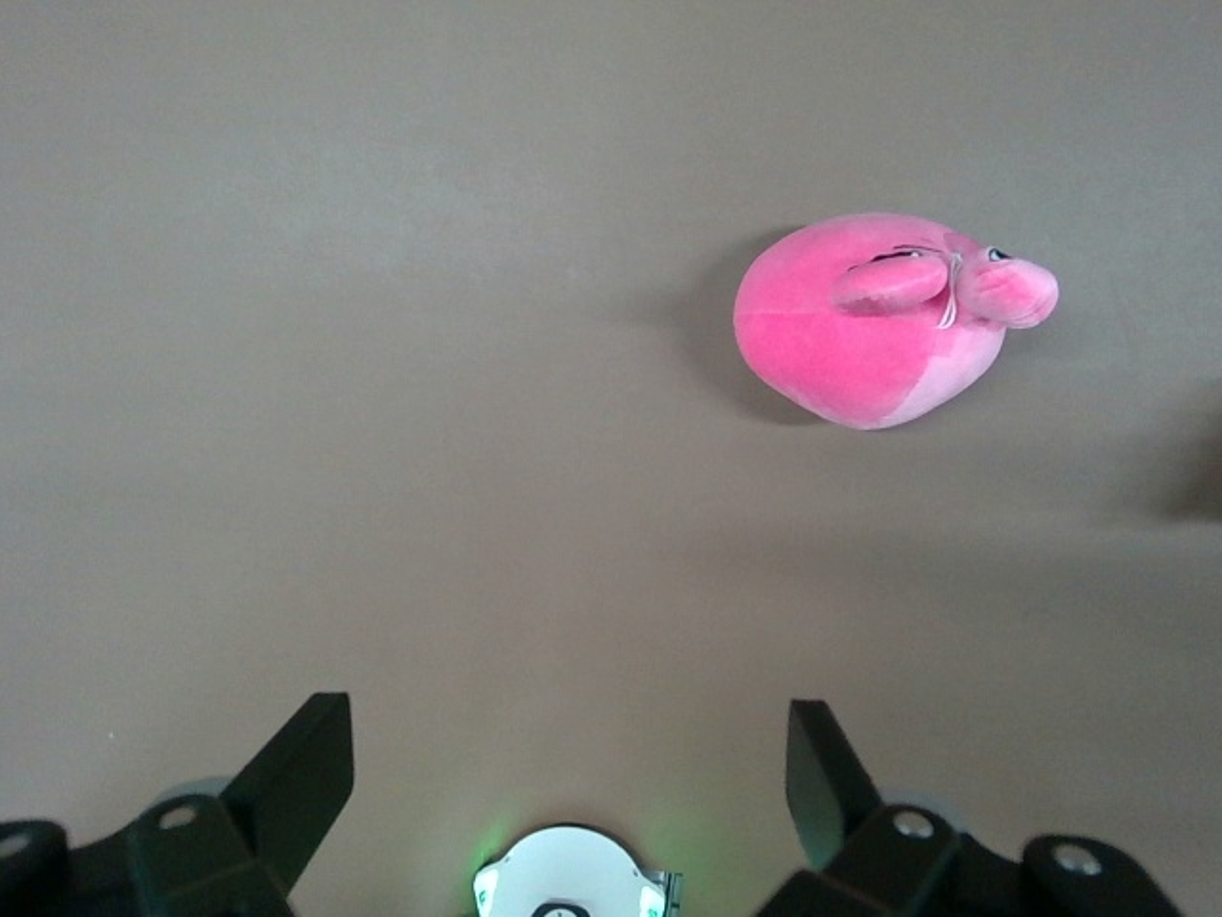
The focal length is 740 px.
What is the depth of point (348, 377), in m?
0.624
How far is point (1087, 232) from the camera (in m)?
0.559
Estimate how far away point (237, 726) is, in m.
0.703
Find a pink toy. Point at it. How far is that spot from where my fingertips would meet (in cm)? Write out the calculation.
Where the fingertips would meet: pixel (570, 746), depth ≈ 16.4 cm
Pink toy: pixel (871, 316), depth ≈ 45.6 cm
Ahead = object depth − fingertip depth = 45.6 − 16.4 = 29.2 cm
Right of the fingertips ≈ 16.7 cm
Down from the fingertips ≈ -15.5 cm
Total distance = √(ahead² + right² + down²) = √(29.2² + 16.7² + (-15.5)²) = 37.0 cm
